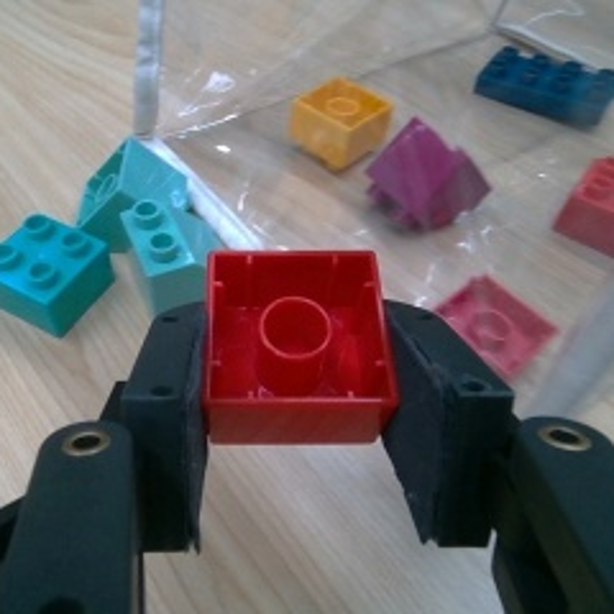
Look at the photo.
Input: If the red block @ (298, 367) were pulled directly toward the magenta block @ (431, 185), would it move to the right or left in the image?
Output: right
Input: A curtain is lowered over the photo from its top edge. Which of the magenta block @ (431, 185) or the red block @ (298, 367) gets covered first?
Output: the magenta block
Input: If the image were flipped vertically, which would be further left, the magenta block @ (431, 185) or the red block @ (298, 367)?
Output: the red block
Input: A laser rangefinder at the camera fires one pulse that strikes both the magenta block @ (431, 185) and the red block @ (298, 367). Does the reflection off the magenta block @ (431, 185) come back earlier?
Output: no
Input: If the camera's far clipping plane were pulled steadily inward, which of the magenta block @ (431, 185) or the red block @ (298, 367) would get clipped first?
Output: the magenta block
